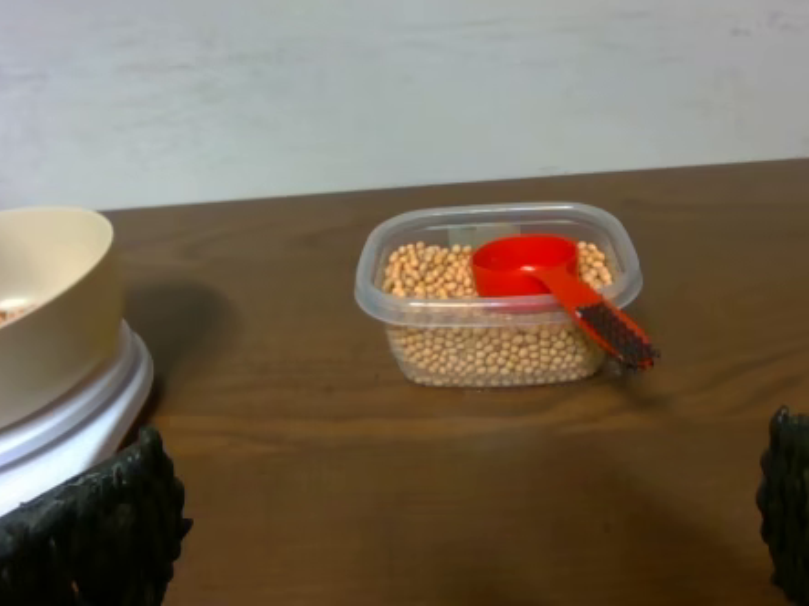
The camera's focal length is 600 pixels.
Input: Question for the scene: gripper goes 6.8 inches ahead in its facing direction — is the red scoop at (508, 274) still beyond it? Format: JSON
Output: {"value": true}
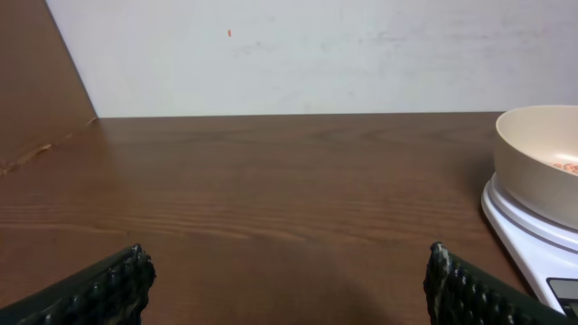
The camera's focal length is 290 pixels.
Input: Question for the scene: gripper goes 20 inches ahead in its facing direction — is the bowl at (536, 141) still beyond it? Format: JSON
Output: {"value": false}
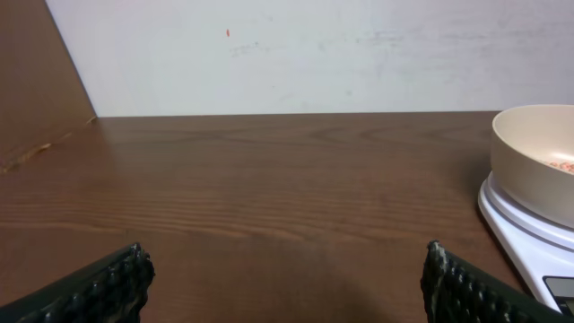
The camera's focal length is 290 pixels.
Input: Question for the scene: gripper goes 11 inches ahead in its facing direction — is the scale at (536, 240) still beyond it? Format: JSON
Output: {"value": false}
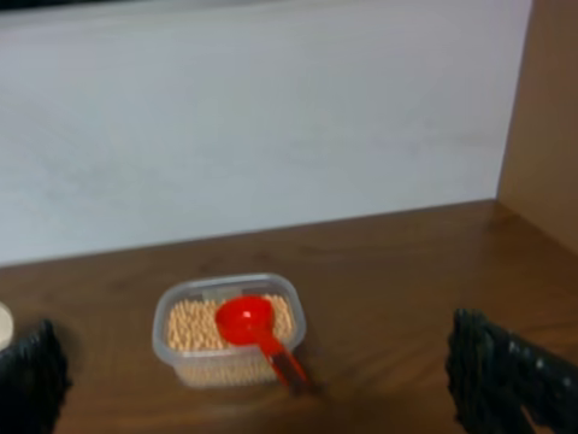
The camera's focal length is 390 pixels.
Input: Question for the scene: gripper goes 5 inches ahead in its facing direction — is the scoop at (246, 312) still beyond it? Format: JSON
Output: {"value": true}
